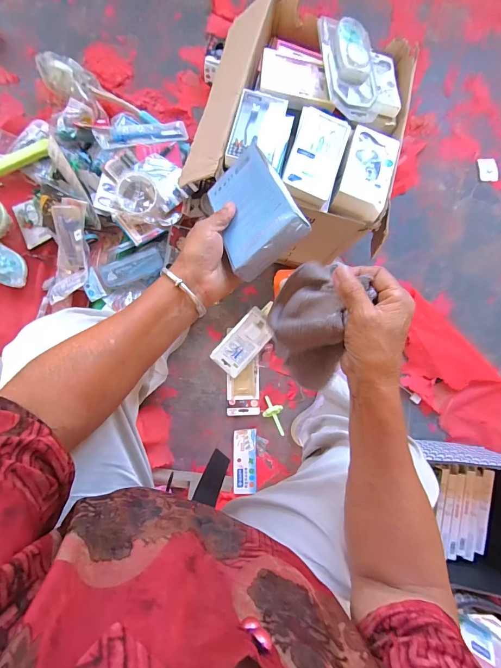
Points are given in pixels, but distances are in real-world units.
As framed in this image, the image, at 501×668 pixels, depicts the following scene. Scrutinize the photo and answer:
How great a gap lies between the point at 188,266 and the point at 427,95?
976 mm

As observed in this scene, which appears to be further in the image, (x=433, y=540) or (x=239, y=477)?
(x=239, y=477)

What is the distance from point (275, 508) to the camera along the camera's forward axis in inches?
16.10

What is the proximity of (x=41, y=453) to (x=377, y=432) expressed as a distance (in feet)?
0.882

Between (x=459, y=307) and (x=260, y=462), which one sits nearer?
(x=260, y=462)

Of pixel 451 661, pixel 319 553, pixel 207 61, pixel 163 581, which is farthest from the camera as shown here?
pixel 207 61

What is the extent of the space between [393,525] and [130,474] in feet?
0.899

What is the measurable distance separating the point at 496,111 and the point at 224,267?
104.3 centimetres

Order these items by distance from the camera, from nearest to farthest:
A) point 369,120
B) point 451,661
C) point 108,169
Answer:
point 451,661, point 369,120, point 108,169

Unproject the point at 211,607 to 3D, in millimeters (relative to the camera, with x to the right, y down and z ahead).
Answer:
(-24, 165, 195)

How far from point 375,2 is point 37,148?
0.941 m

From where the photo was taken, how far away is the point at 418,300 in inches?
32.42

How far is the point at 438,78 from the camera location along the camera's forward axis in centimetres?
88.1

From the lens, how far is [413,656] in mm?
222

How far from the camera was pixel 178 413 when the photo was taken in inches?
30.30

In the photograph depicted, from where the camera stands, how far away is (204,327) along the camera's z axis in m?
0.784

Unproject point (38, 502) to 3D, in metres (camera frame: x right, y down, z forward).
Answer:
(-0.147, 0.117, 0.225)

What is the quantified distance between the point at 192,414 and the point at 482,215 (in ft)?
3.022

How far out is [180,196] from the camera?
2.400 ft

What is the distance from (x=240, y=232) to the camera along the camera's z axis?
0.345 meters

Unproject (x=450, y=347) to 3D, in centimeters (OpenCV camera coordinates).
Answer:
(50.4, 3.5, 81.9)

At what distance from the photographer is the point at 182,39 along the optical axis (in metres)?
0.822

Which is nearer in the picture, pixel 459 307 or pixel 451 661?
pixel 451 661
